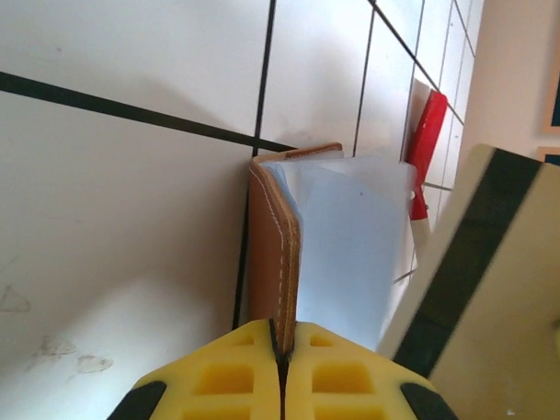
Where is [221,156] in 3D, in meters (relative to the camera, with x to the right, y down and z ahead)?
(-0.022, -0.020, 0.134)

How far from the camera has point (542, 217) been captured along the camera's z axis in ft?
0.32

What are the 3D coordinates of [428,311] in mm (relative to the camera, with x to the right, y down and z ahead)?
(49, 34, 121)

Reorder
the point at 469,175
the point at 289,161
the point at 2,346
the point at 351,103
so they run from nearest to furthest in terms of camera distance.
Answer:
the point at 2,346 → the point at 469,175 → the point at 289,161 → the point at 351,103

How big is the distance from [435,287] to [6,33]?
13.2 centimetres

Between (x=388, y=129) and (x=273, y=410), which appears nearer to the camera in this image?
(x=273, y=410)

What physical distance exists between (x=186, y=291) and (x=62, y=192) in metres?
0.06

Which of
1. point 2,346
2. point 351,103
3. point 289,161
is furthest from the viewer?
point 351,103

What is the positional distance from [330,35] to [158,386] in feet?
0.58

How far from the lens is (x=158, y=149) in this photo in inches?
4.39

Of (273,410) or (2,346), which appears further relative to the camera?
(2,346)

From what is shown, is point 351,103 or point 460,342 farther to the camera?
point 351,103

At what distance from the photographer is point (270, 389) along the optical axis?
61 mm

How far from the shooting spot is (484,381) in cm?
11.5

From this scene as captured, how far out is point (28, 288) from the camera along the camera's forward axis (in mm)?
87

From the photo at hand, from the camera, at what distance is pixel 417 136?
317 millimetres

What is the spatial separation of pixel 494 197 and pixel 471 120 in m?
0.55

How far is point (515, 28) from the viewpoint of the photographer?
21.60 inches

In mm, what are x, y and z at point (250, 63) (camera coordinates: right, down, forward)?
(-11, -56, 139)

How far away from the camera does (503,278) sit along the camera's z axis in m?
0.11

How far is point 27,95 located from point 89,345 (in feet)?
0.22

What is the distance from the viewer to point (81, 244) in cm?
9.6

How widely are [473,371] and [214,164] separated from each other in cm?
11.1
